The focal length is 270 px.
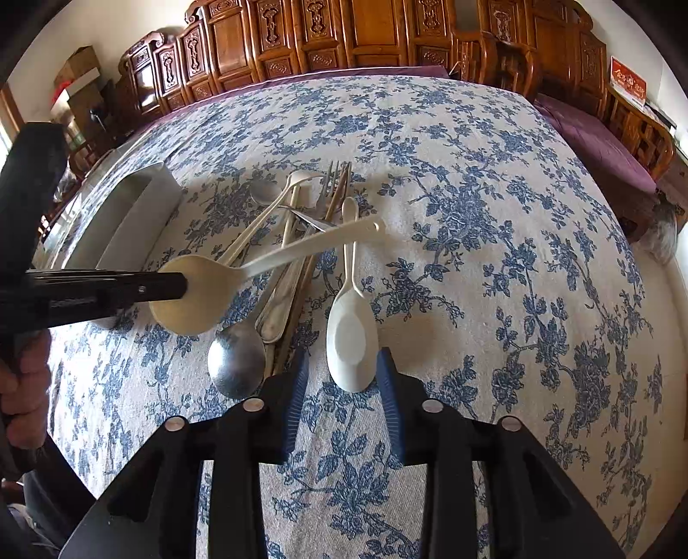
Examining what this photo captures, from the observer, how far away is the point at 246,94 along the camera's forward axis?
0.492 meters

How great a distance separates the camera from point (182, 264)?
0.155 meters

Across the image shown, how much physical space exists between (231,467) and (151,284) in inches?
5.17

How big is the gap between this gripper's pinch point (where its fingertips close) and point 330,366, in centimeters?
2.4

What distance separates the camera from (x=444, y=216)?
8.07 inches

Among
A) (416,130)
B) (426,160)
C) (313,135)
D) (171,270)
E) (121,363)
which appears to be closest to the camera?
(171,270)

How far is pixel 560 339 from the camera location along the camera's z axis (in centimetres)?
13.9

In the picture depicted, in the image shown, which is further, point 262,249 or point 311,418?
point 262,249

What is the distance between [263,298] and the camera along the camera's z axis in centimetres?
18.0

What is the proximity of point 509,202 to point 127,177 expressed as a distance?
0.481m

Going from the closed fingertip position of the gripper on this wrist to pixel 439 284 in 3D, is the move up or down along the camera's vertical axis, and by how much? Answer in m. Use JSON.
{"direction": "up", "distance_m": 0.040}

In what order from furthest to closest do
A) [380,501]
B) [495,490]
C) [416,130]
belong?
1. [416,130]
2. [380,501]
3. [495,490]

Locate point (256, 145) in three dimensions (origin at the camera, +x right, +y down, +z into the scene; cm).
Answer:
(-11.9, -20.1, 31.5)

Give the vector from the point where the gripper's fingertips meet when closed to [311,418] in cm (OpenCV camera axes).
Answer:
(-1.9, 3.9, 1.4)

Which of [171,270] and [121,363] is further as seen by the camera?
[121,363]

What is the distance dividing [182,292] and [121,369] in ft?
0.401

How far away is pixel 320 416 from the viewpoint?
5.64 inches

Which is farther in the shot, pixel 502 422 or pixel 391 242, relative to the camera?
pixel 391 242

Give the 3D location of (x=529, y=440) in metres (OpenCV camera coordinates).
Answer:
(0.058, 0.047, 0.057)

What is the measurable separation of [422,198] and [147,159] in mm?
575

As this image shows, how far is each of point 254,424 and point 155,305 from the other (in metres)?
0.130

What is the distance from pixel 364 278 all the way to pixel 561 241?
188 mm

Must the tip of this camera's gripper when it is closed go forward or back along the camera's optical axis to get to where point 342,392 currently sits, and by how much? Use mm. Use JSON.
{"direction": "forward", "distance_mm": 20}

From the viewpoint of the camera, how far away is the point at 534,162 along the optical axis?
0.774ft

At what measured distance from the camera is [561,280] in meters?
0.160

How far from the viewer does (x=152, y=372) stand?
16.9 centimetres

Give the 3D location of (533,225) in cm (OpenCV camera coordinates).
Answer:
(17.3, -5.8, 19.0)
